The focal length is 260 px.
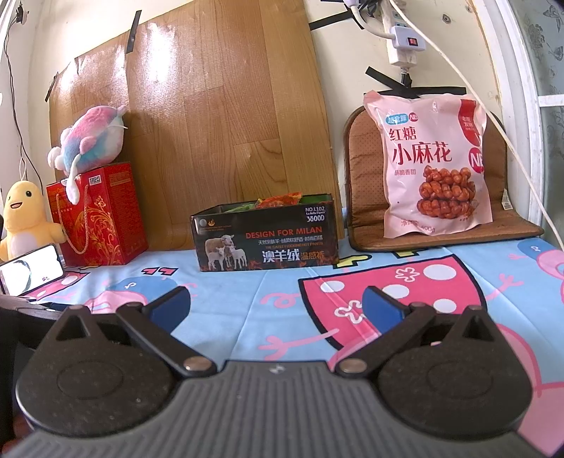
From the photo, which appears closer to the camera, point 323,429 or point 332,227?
point 323,429

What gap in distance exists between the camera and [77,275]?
1.289ft

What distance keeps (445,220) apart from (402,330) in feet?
1.162

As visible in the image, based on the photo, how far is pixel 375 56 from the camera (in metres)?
0.388

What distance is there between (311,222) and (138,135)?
16.64 inches

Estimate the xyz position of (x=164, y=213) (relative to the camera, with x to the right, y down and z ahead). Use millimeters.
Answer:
(-239, -28, 527)

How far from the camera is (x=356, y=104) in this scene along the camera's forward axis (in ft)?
1.383

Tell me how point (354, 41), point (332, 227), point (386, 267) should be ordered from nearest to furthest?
point (386, 267)
point (332, 227)
point (354, 41)

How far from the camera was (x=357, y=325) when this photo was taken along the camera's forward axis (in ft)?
0.654

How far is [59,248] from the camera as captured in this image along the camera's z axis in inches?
17.34

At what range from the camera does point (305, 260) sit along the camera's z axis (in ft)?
1.109

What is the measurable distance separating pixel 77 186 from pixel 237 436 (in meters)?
0.543

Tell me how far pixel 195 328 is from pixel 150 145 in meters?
0.418

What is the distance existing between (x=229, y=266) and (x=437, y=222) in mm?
318

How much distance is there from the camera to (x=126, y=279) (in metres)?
0.360

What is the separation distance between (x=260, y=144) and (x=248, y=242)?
7.86 inches

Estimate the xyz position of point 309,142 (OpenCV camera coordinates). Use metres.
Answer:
(0.058, -0.147, 0.441)

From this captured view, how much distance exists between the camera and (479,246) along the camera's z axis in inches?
11.07

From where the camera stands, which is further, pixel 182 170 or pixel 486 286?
pixel 182 170

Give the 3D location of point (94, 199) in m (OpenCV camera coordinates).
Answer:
(-0.345, -0.051, 0.413)

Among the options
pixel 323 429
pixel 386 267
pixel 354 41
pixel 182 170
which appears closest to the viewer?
pixel 323 429

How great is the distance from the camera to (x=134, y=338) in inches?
2.71

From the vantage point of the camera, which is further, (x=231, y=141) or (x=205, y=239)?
(x=231, y=141)
